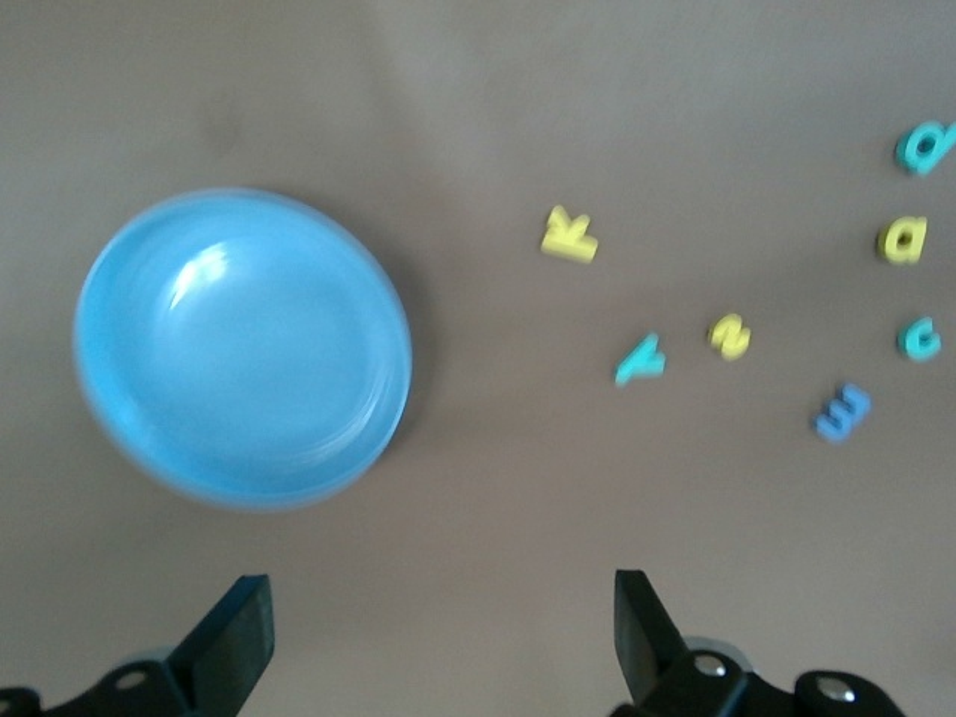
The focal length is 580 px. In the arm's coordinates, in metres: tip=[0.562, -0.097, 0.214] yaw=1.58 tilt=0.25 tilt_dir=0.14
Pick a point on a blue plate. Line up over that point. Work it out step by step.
Blue plate: pixel (244, 347)
Going straight down, the gripper lands at: (454, 347)
Gap right in the picture ≈ -0.133 m
Gap up in the picture ≈ 0.006 m
Picture right, in the arm's axes = (cos(yaw), sin(yaw)) = (cos(1.58), sin(1.58)) = (-0.009, 1.000)
Picture up, in the arm's axes = (-sin(yaw), cos(yaw)) = (-1.000, -0.009)
Move = gap right × picture right + gap up × picture up = -0.133 × (-0.009, 1.000) + 0.006 × (-1.000, -0.009) = (-0.005, -0.133) m
New position = tip + move = (0.562, -0.097) + (-0.005, -0.133) = (0.557, -0.230) m
Distance to move = √((-0.005)² + (-0.133)²) = 0.133 m
Lined up to begin with (within 0.02 m)? 0.133 ≥ 0.02, so no
